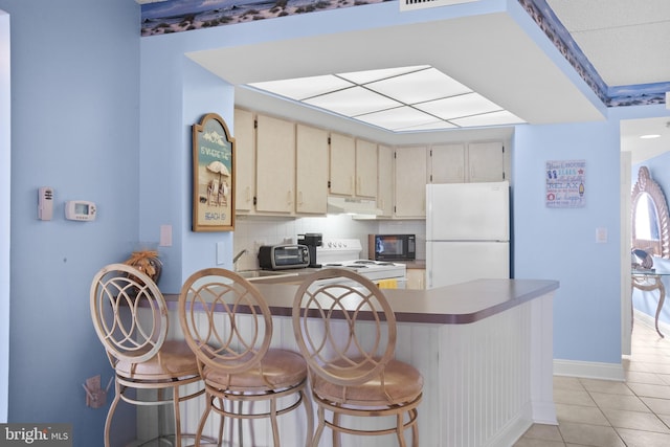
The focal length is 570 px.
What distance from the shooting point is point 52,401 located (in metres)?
2.59

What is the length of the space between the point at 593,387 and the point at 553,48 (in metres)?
2.68

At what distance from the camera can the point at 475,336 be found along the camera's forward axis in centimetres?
270

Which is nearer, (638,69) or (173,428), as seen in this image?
(173,428)

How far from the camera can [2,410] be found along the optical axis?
7.74ft

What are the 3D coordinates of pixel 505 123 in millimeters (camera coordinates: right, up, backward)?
(1513, 894, -5055)

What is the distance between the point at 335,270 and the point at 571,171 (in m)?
3.51

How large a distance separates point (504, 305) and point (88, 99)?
221 cm

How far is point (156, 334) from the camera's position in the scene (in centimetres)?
302

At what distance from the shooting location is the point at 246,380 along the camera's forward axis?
225 centimetres

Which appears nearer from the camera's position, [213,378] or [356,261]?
[213,378]

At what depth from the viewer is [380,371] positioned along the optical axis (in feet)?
6.63

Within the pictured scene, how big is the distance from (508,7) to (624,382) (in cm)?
343

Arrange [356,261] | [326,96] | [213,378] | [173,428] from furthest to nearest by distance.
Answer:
[356,261]
[326,96]
[173,428]
[213,378]

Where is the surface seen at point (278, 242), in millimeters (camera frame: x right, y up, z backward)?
(-493, -166, -5008)

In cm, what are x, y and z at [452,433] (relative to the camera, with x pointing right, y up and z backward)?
(51, -92, -248)

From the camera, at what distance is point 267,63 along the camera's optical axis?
3152 millimetres

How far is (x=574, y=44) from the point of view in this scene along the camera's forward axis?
11.9ft

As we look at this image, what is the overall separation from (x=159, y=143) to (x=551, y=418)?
2813mm

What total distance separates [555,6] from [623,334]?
3529mm

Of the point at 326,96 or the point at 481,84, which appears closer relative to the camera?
the point at 481,84

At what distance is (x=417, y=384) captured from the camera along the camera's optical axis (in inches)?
84.1

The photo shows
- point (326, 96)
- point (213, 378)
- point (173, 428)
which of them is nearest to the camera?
point (213, 378)
